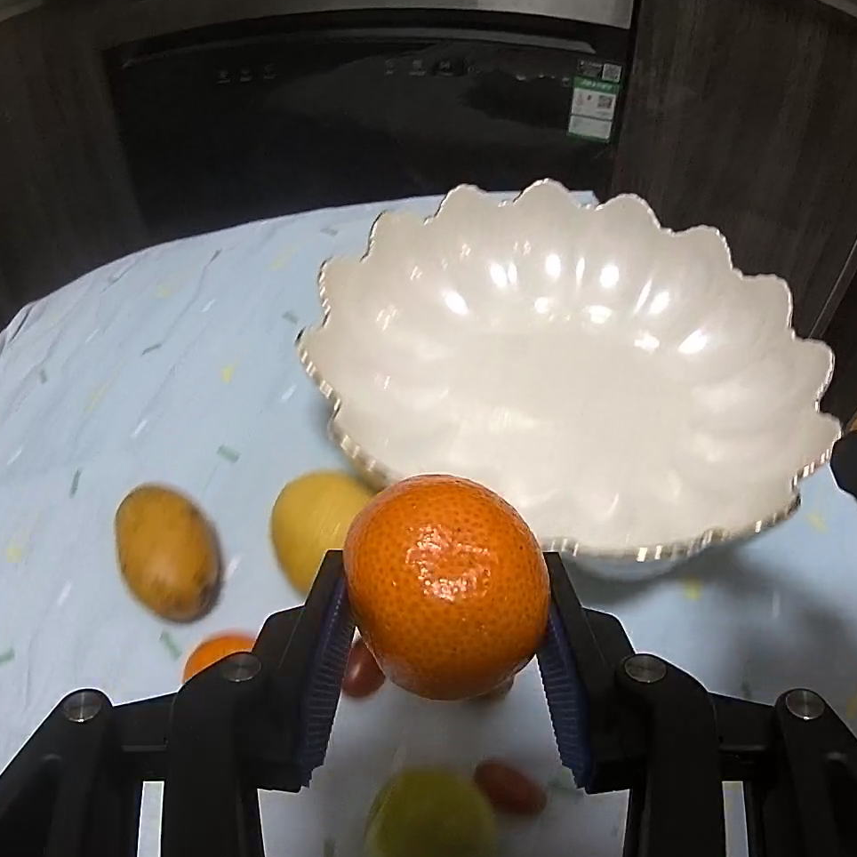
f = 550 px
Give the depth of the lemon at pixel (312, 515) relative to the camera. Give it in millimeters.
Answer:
211 millimeters
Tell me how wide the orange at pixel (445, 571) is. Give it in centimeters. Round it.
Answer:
4 centimeters
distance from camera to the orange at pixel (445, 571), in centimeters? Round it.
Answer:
9 centimeters
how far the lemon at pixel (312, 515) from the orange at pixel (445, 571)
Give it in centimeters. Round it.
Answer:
13 centimeters
